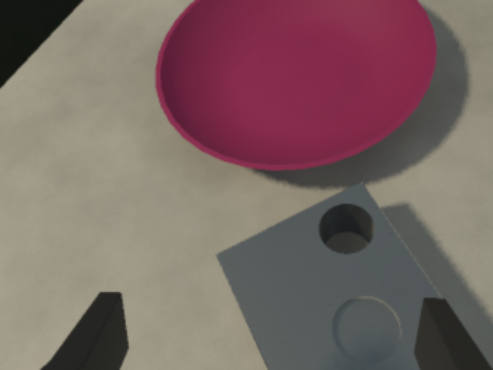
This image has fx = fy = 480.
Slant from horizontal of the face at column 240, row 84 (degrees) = 0
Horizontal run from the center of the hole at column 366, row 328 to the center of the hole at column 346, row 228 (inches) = 1.7
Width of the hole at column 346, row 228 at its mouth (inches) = 0.9
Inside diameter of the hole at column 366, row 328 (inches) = 1.0
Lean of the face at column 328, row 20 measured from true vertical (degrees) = 68
